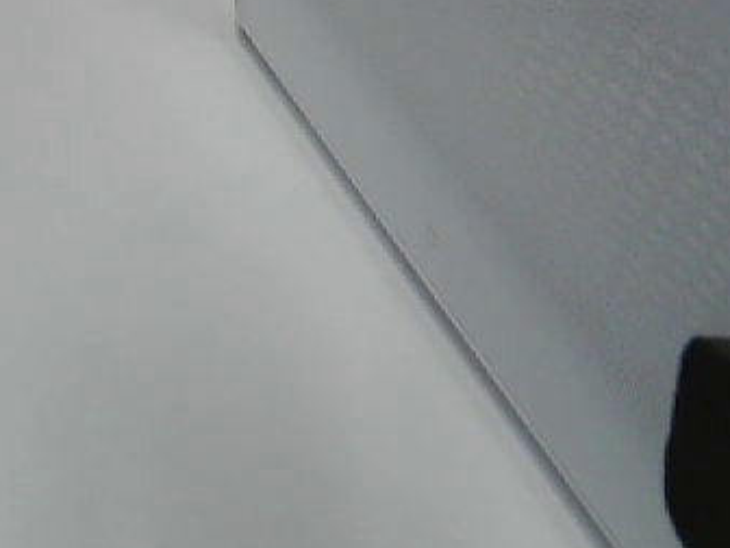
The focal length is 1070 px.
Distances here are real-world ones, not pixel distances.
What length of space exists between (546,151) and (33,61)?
0.267m

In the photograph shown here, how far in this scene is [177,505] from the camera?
1.238 feet

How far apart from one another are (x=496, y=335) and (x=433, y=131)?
0.079 metres

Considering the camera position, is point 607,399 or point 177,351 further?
point 177,351

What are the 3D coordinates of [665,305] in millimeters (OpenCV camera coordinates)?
(85, 8, 321)

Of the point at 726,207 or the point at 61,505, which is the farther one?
the point at 61,505

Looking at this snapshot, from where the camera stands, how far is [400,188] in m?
0.432

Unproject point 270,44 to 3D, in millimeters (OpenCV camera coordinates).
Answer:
(-44, -107, 492)

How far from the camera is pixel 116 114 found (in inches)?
18.80

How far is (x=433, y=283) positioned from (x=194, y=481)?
0.122 meters

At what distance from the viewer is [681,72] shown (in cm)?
28.2

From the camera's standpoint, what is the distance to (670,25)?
278 millimetres

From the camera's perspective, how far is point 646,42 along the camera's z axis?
28.8cm

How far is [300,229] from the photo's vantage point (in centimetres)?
45.3

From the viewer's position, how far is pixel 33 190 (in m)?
0.446

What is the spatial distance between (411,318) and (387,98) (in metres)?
0.088

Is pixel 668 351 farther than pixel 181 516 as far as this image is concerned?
No

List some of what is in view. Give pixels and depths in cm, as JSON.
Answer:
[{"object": "door", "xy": [585, 105], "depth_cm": 31.8}]
